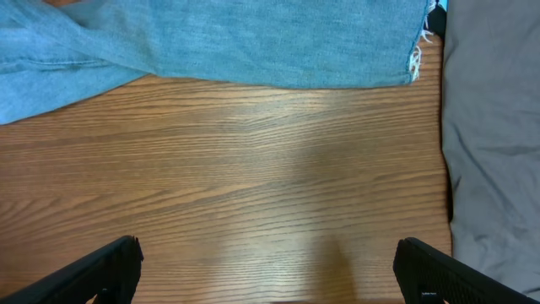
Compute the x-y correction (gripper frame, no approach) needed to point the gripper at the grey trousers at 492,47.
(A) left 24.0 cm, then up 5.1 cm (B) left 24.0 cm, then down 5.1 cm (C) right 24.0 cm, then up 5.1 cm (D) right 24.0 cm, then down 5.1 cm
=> C
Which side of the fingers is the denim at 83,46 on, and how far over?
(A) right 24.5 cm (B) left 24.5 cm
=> B
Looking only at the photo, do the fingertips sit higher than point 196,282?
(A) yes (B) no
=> A
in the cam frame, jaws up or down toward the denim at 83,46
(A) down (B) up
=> B
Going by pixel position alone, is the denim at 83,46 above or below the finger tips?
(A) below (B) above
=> B
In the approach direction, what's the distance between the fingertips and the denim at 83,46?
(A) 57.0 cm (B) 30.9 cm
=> B
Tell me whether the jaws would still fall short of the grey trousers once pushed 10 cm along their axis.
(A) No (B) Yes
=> B
